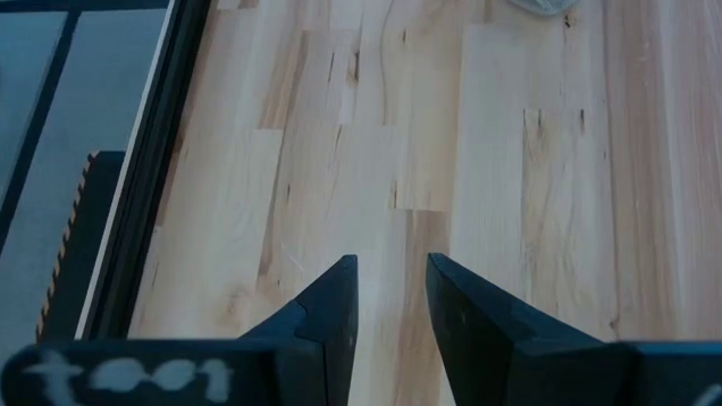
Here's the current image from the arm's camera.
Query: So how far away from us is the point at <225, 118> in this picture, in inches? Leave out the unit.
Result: 11.9
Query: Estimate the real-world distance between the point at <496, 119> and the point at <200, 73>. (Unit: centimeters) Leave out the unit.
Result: 24.8
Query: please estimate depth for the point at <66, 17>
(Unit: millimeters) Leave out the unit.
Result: 1652
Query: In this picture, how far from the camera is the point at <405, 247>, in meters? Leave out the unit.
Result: 0.247
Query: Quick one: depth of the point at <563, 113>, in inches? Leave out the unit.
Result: 9.8
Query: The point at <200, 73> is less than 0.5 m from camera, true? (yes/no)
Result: yes
